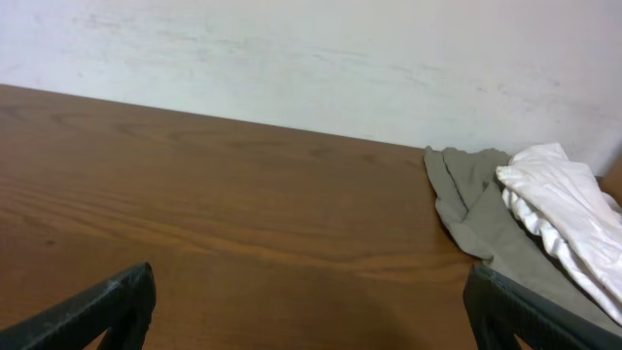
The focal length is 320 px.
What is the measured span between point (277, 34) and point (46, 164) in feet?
1.245

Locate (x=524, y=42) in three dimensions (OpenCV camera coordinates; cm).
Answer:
(34.7, -21.1, 50.1)

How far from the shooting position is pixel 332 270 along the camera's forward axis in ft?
1.059

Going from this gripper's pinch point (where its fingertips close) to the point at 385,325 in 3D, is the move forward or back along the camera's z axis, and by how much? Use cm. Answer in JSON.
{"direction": "forward", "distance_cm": 18.3}

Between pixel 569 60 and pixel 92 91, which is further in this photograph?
pixel 92 91

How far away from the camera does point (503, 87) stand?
53.8cm

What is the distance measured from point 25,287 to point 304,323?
23.5 centimetres

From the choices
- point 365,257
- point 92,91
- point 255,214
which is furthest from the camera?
point 92,91

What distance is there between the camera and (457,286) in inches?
12.92

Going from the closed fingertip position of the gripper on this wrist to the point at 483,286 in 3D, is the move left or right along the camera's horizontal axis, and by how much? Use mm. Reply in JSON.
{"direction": "right", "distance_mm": 48}

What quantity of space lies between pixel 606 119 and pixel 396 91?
382 millimetres

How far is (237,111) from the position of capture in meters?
0.591

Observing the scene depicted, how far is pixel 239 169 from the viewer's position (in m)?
0.462

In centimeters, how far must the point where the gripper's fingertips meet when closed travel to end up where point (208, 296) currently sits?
21.7

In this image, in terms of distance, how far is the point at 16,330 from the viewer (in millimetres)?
60

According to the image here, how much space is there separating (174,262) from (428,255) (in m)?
0.274

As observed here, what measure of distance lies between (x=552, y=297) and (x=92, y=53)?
0.756m

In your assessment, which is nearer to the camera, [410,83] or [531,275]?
[531,275]

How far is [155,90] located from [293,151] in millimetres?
288

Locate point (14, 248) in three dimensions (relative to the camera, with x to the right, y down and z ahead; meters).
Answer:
(-0.275, 0.070, 0.292)

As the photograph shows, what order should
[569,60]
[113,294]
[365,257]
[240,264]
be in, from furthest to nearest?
1. [569,60]
2. [365,257]
3. [240,264]
4. [113,294]

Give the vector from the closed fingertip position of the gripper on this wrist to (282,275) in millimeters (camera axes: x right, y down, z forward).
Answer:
(-25, 65, 215)

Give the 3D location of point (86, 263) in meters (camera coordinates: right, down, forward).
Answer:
(-0.205, 0.083, 0.288)

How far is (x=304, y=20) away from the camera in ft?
1.655

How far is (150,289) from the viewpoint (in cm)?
9.1

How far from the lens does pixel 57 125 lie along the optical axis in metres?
0.498

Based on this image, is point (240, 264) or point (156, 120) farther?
point (156, 120)
